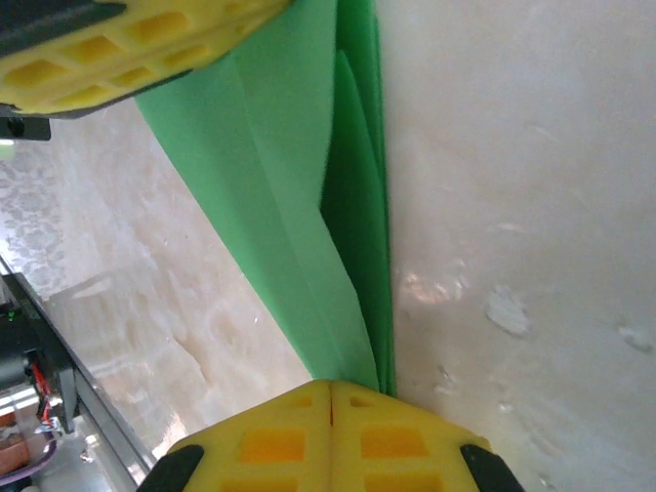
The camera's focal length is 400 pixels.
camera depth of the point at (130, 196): 0.159 meters
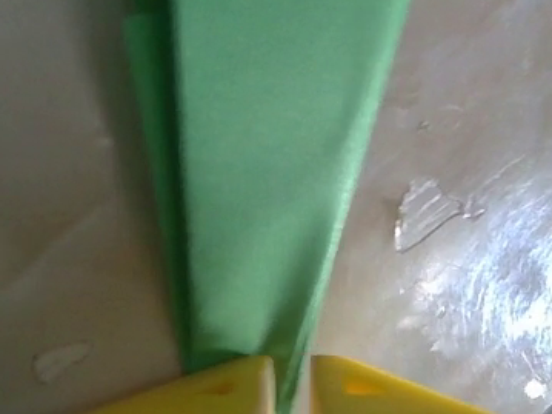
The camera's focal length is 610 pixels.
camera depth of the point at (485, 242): 0.124 meters
